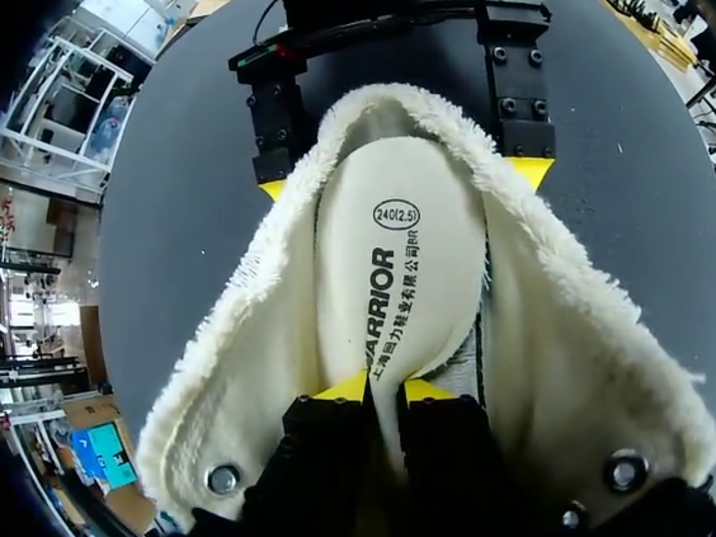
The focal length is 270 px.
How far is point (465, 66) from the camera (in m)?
0.12
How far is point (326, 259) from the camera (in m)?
0.10
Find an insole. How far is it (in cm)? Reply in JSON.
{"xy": [401, 220], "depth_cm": 9.3}
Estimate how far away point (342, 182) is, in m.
0.10
